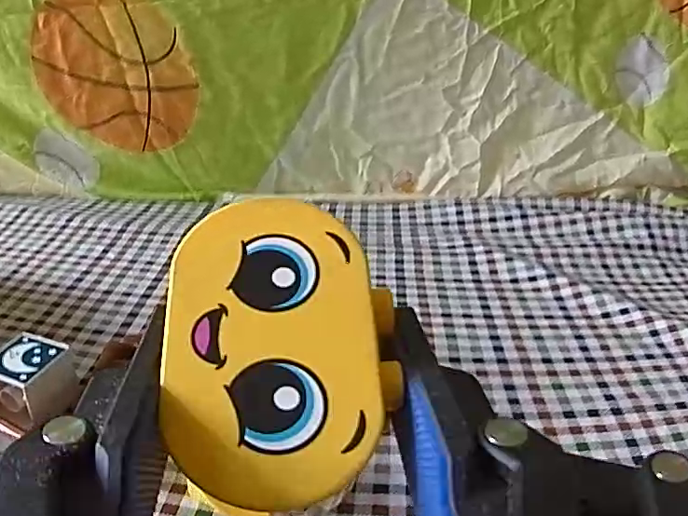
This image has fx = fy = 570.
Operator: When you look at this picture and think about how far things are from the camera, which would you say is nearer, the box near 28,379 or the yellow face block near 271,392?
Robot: Looks like the yellow face block.
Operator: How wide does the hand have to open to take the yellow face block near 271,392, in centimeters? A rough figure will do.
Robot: 4 centimeters, roughly.
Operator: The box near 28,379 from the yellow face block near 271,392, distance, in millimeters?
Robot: Just about 183 millimeters.
